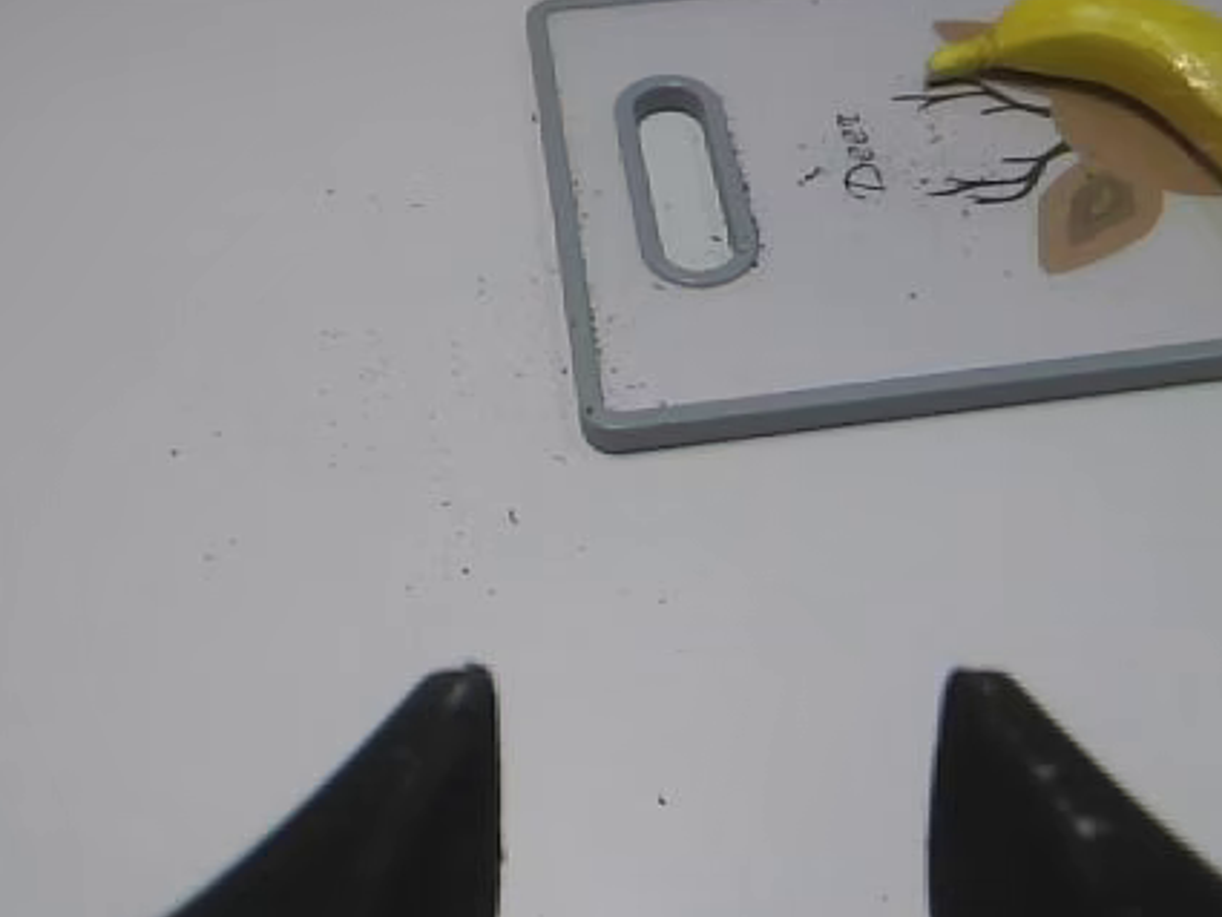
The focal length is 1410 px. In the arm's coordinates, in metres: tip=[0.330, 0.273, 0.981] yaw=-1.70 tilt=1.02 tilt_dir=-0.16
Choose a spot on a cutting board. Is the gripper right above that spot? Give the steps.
Cutting board: pixel (711, 369)
Where the gripper would land: below the picture
Gap right in the picture ~ 0.013 m
Gap up in the picture ~ 0.232 m
Picture right, in the arm's axes = (cos(yaw), sin(yaw)) = (cos(-1.70), sin(-1.70)) = (-0.129, -0.992)
Picture up, in the arm's axes = (-sin(yaw), cos(yaw)) = (0.992, -0.129)
Move = gap right * picture right + gap up * picture up = 0.013 * (-0.129, -0.992) + 0.232 * (0.992, -0.129) = (0.228, -0.043) m
Goal = tip + move = (0.330, 0.273) + (0.228, -0.043) = (0.558, 0.230) m
Distance to move = sqrt(0.228**2 + (-0.043)**2) = 0.232 m
Lined up (within 0.02 m)? 0.232 >= 0.02, so no
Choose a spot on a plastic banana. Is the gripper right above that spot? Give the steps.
Plastic banana: pixel (1200, 110)
Where the gripper would land: below the picture
Gap right in the picture ~ 0.179 m
Gap up in the picture ~ 0.331 m
Picture right, in the arm's axes = (cos(yaw), sin(yaw)) = (cos(-1.70), sin(-1.70)) = (-0.129, -0.992)
Picture up, in the arm's axes = (-sin(yaw), cos(yaw)) = (0.992, -0.129)
Move = gap right * picture right + gap up * picture up = 0.179 * (-0.129, -0.992) + 0.331 * (0.992, -0.129) = (0.305, -0.220) m
Goal = tip + move = (0.330, 0.273) + (0.305, -0.220) = (0.635, 0.053) m
Distance to move = sqrt(0.305**2 + (-0.220)**2) = 0.376 m
Lined up (within 0.02 m)? 0.376 >= 0.02, so no
